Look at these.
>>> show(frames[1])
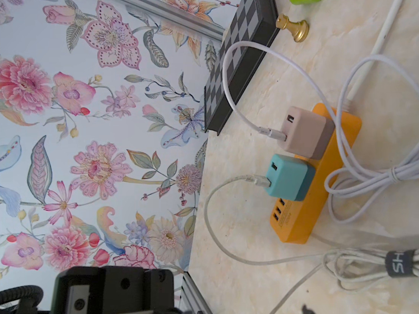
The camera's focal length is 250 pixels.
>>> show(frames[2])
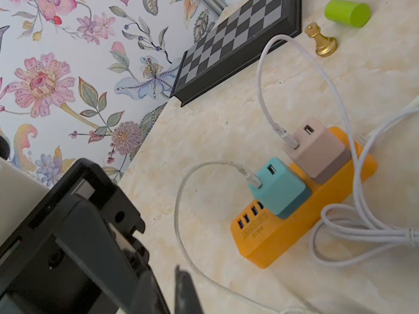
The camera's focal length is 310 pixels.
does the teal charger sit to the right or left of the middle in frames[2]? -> right
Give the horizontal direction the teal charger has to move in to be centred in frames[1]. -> left
